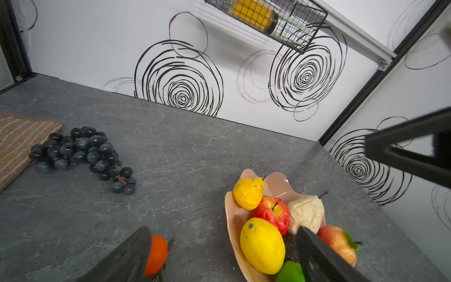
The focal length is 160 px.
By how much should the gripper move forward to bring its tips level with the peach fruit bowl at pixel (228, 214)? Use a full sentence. Moving straight along its axis, the tool tip reaches the level of the peach fruit bowl at pixel (228, 214) after 0.118 meters.
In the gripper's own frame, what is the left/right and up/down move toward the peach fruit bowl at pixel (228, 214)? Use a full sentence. The gripper should go 0.009 meters to the right and 0.123 meters down.
